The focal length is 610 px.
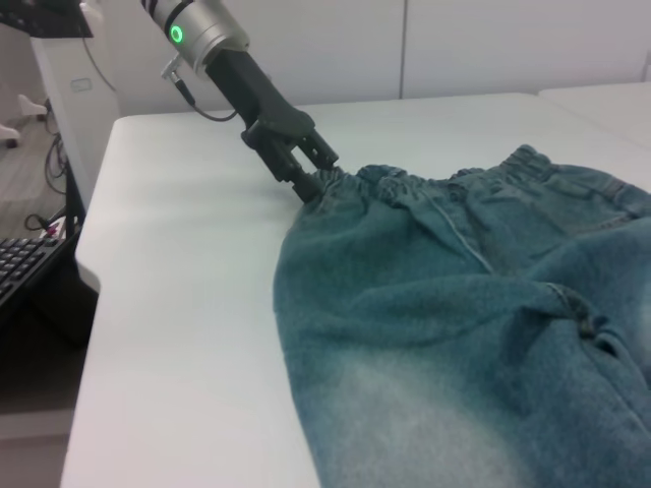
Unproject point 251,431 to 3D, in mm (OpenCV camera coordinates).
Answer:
(-41, 96, 319)

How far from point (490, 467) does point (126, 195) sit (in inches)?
17.49

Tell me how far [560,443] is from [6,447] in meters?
0.57

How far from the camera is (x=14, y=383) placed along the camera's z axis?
666 millimetres

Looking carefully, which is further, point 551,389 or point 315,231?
point 315,231

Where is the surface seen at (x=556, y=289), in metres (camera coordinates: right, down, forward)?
(0.132, 0.026, 0.364)

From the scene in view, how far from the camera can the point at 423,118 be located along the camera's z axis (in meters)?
0.83

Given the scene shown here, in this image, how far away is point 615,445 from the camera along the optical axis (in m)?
0.28

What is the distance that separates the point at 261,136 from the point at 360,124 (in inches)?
12.09

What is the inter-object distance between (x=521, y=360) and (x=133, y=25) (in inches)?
27.67

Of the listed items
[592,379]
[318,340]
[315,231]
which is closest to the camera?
[592,379]

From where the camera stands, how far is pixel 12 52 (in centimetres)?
327.8

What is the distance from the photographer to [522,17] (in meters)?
0.89

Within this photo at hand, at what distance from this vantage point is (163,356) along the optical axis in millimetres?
376

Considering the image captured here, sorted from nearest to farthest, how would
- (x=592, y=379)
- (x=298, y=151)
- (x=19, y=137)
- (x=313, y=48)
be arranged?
(x=592, y=379), (x=298, y=151), (x=313, y=48), (x=19, y=137)

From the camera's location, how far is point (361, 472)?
0.939 feet

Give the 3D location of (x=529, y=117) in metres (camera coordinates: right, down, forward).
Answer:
(0.263, -0.171, 0.825)

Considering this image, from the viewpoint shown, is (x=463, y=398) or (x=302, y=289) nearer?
(x=463, y=398)

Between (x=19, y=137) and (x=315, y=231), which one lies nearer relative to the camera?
(x=315, y=231)

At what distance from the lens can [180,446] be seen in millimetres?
310

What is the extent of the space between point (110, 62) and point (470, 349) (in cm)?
69.7

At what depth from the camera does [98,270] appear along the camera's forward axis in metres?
0.47
